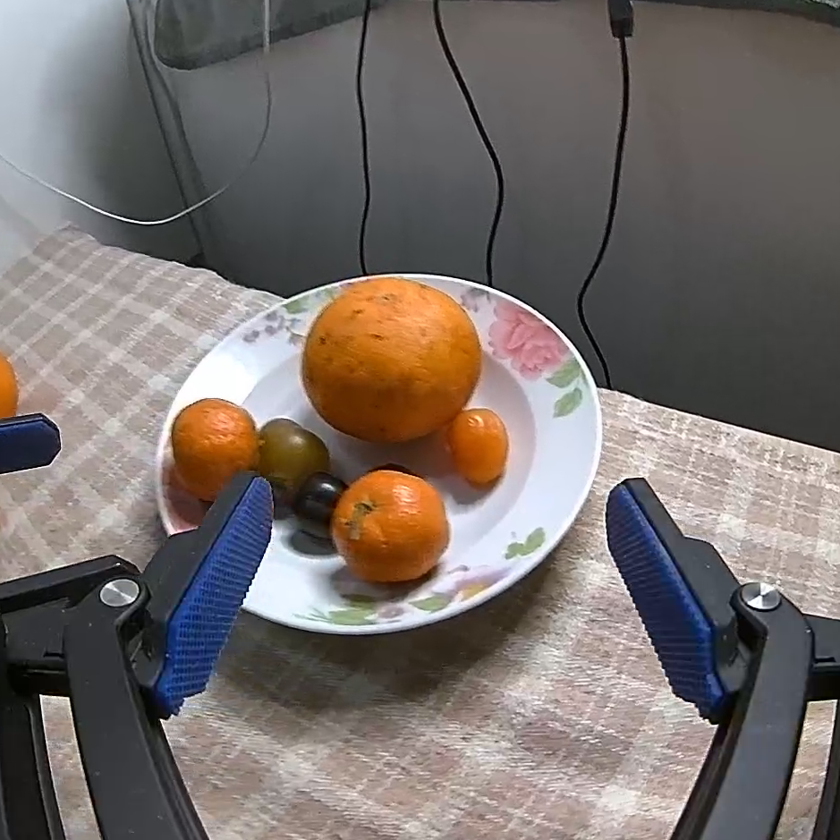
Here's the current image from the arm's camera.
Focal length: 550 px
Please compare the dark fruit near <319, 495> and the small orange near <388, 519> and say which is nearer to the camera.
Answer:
small orange
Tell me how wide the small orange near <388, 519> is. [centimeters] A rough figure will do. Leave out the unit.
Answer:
4
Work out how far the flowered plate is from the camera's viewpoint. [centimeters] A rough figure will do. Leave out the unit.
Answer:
22
